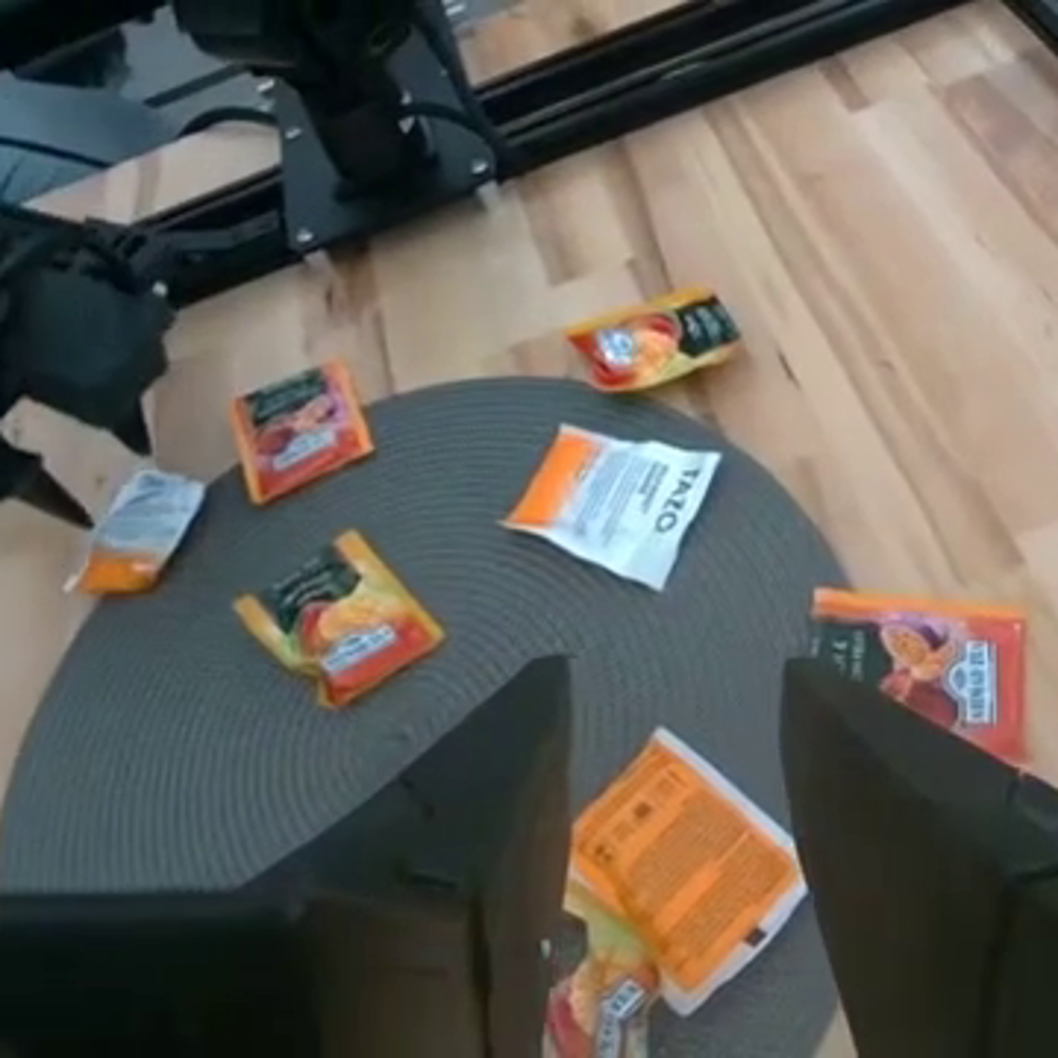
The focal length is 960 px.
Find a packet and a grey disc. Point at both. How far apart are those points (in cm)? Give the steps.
Packet: pixel (339, 618), depth ≈ 41.3 cm
Grey disc: pixel (186, 768), depth ≈ 40.0 cm
Gap across the image ≈ 8.7 cm
Depth gap = 41.3 − 40.0 = 1.3 cm
Total distance = √(gap across the image² + depth gap²) = √(8.7² + 1.3²) = 8.8 cm
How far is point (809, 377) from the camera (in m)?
0.431
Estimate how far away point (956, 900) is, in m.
0.068
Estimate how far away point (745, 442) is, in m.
0.421
